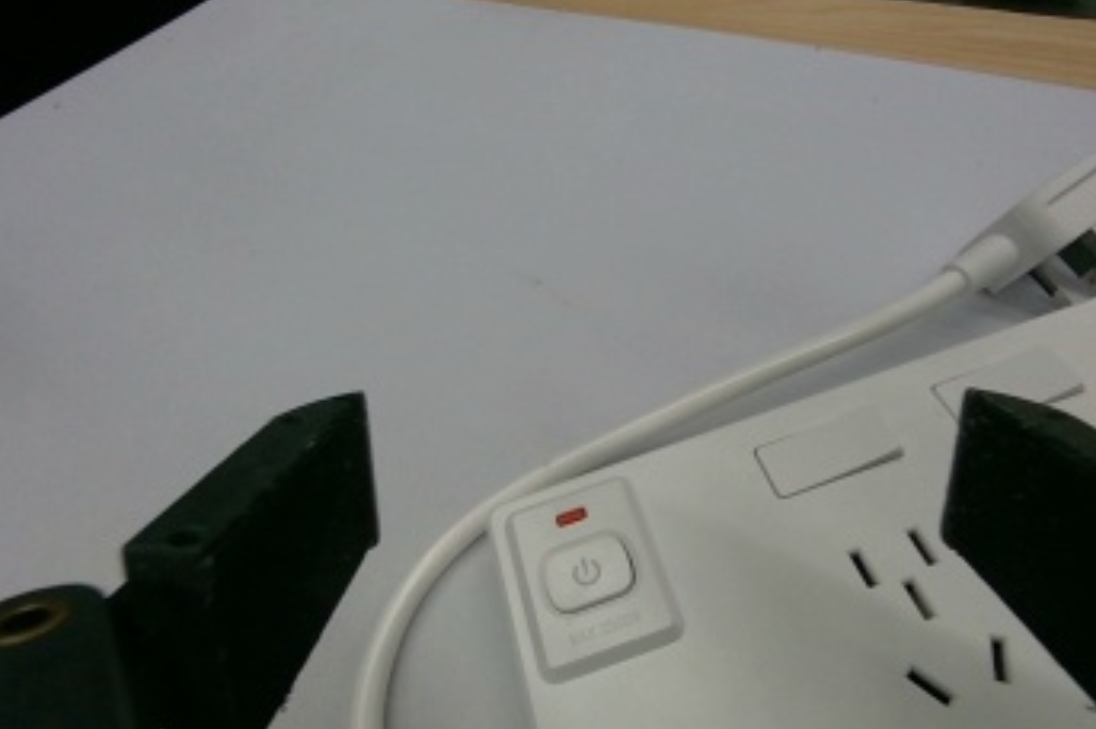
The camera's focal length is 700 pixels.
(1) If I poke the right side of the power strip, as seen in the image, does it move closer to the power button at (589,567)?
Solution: yes
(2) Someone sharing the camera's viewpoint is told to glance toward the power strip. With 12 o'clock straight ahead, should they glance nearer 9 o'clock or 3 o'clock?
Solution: 3 o'clock
